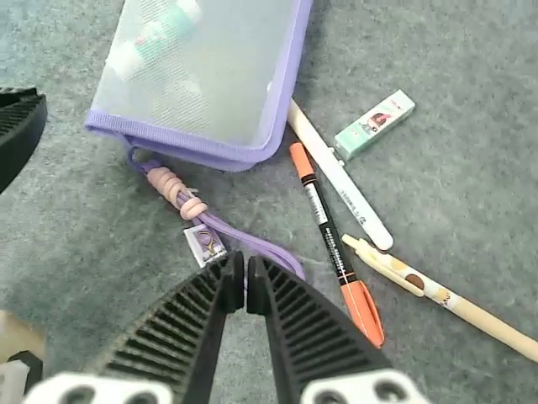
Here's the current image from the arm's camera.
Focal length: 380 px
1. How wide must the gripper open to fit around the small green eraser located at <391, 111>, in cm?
1.7 centimetres
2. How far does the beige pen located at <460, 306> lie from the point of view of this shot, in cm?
23.0 centimetres
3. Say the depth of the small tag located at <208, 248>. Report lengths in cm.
25.1 centimetres
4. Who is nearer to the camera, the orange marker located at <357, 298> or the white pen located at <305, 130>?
the orange marker
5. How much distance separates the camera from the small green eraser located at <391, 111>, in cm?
26.9 centimetres
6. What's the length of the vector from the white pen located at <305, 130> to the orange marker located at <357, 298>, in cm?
11.9 centimetres
